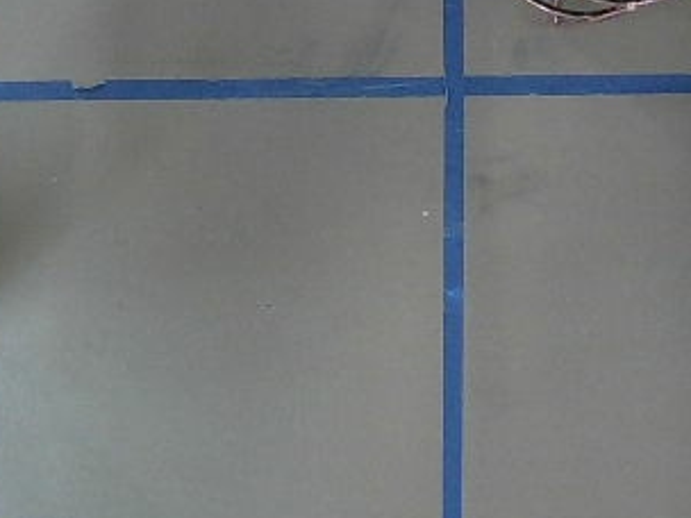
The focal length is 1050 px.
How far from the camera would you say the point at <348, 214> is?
Around 527mm

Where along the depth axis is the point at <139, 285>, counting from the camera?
Around 530mm

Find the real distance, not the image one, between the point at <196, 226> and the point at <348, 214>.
Around 77mm

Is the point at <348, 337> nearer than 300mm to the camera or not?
No

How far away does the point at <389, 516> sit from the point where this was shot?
Around 551mm

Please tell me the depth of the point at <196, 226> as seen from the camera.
Around 526mm

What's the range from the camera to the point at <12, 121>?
Around 516mm

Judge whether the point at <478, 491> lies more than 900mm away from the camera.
No

